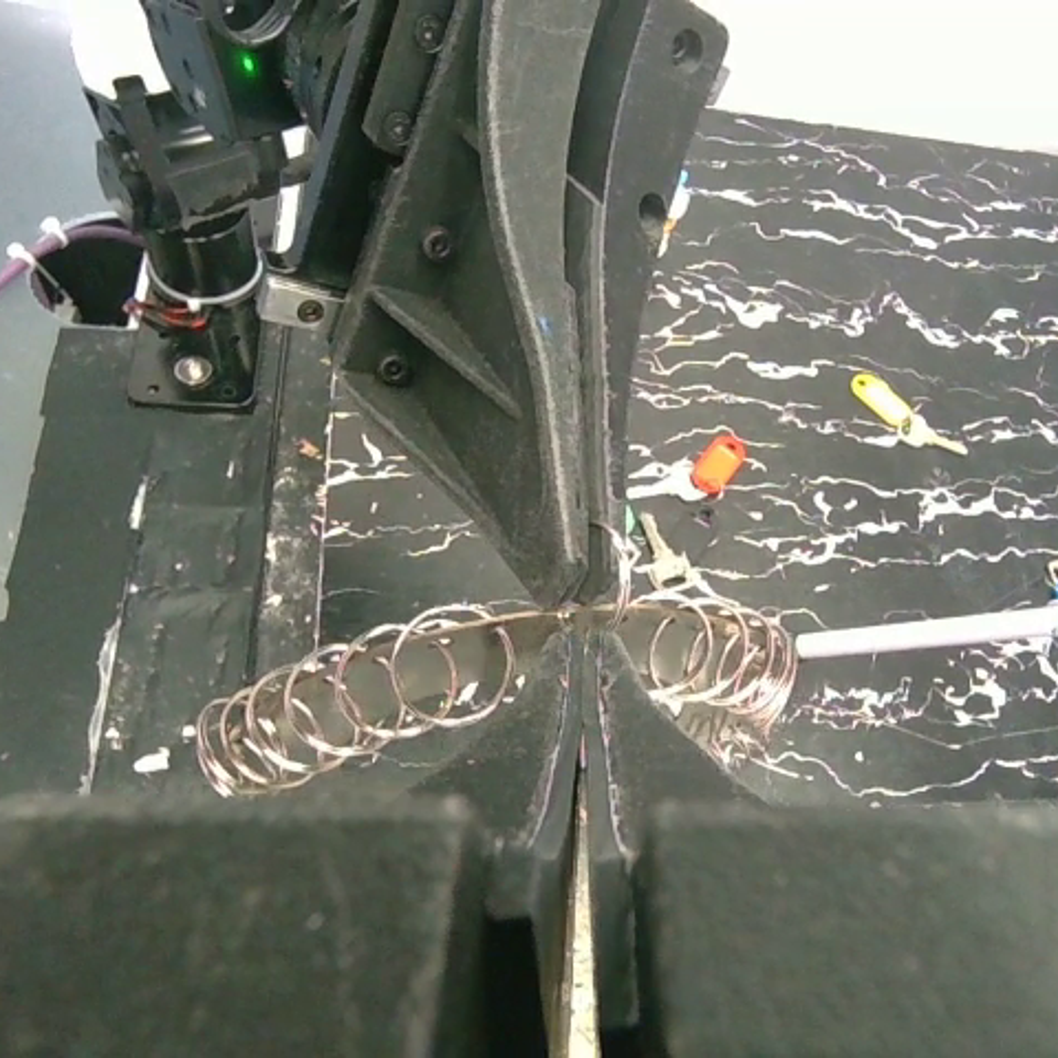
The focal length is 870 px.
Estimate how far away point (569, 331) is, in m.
0.161
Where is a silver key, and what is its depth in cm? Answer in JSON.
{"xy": [668, 571], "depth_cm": 50.3}
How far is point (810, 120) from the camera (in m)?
0.763
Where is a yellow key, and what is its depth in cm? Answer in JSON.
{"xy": [869, 386], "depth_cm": 61.1}
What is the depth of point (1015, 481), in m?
0.599
